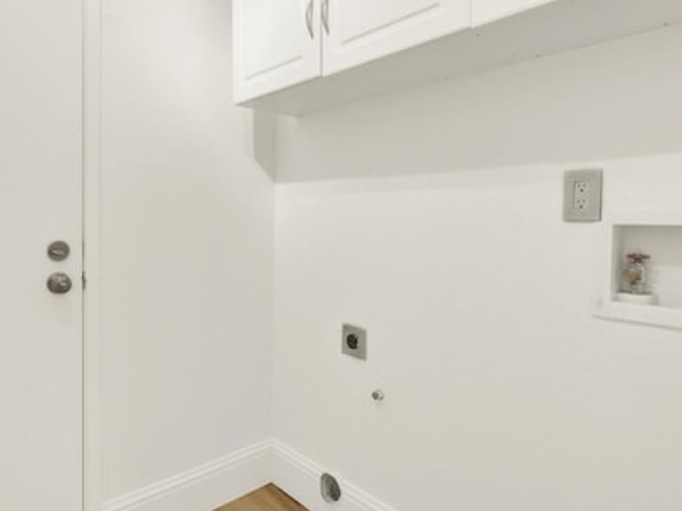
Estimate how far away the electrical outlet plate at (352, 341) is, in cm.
166.8
